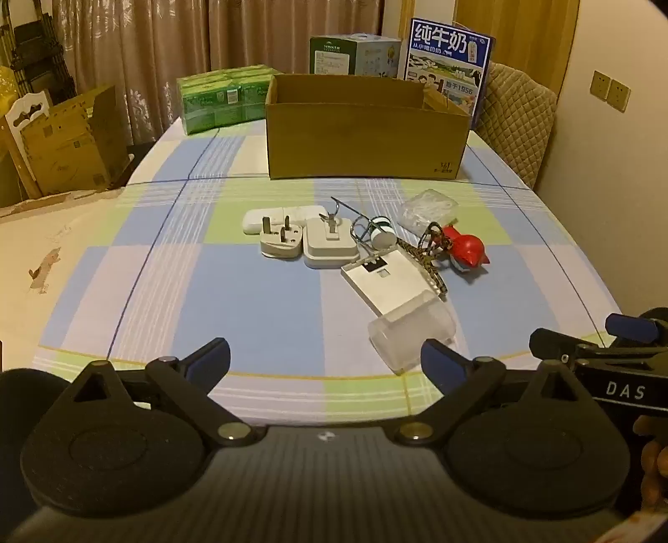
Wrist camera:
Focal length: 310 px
Looking at this photo, what's the depth of the surface at (122,39)? Report lengths in cm. Tell me briefly.
Answer: Its depth is about 107.2 centimeters.
The surface at (87,195) and the surface at (570,125): which of them is farther from the lens? Tell me briefly.
Answer: The surface at (87,195) is further.
Compute the depth of the surface at (523,109) in camera coordinates. Report lengths in cm. Tell me briefly.
Answer: Its depth is about 78.2 centimeters.
